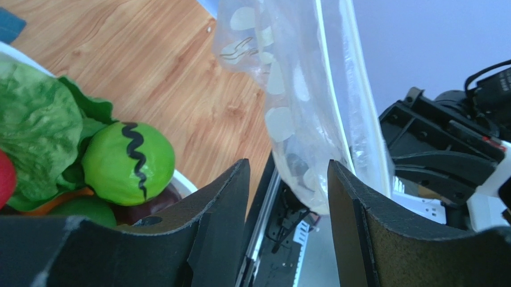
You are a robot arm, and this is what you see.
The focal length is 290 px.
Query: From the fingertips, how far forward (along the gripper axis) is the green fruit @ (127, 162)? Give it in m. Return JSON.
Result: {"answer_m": 0.063}
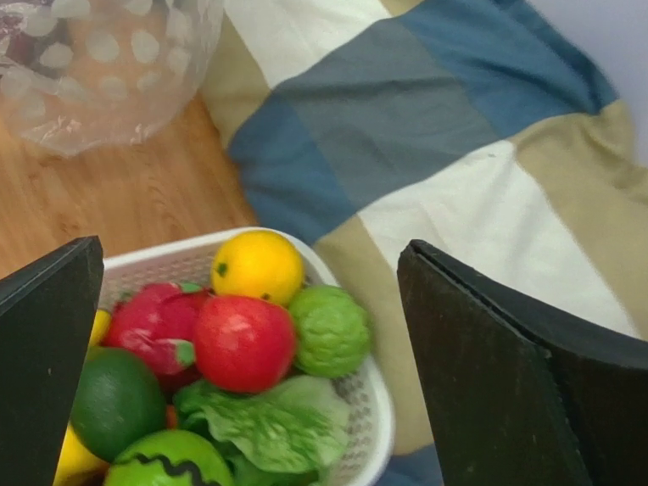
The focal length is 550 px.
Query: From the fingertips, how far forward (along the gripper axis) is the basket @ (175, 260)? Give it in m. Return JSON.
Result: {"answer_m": 0.183}
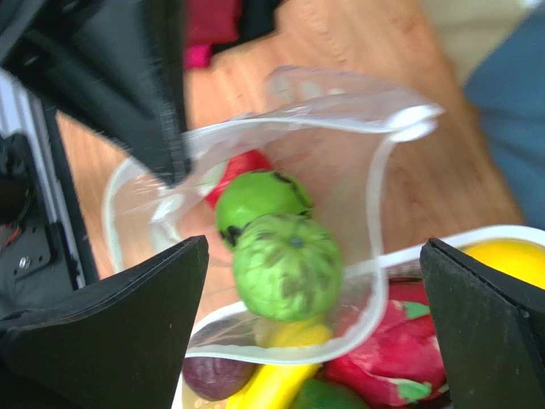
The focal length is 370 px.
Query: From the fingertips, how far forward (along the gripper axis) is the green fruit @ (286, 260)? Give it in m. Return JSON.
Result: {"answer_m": 0.037}
